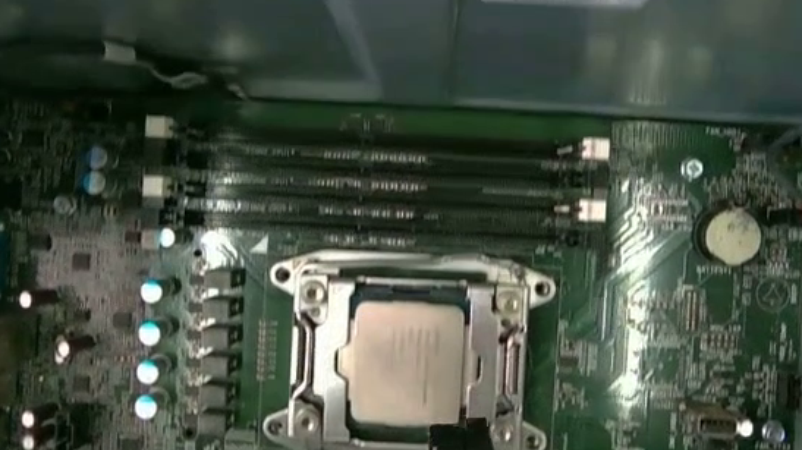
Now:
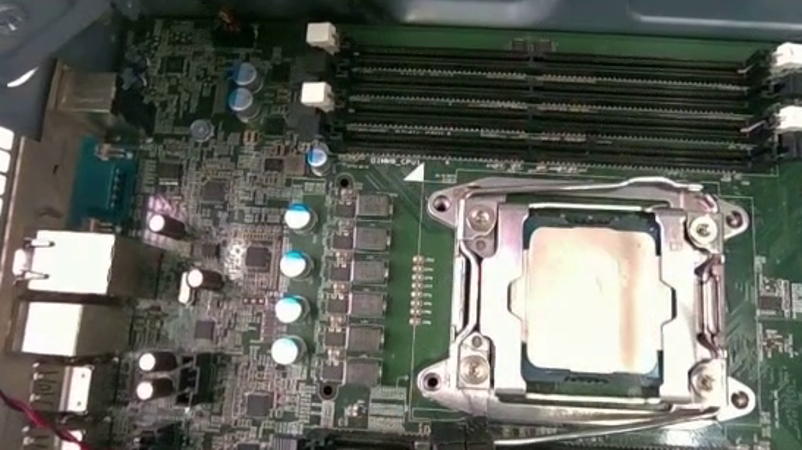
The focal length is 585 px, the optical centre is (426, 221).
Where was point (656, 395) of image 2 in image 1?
hidden
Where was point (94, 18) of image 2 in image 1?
out of view
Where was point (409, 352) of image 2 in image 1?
[257, 402]
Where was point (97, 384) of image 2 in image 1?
out of view
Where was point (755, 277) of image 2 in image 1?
[558, 339]
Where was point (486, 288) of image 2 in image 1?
[317, 352]
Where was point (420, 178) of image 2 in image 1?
[264, 249]
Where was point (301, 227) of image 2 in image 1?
[155, 301]
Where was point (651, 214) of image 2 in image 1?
[464, 289]
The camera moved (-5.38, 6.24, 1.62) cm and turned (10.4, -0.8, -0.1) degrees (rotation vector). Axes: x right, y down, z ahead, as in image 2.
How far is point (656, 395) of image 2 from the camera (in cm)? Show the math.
Same point in image 1: hidden, so can't triangulate
Depth by eye ≈ 17.3 cm
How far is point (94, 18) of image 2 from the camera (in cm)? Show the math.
Same point in image 1: out of view, so can't triangulate
Depth by eye ≈ 15.1 cm
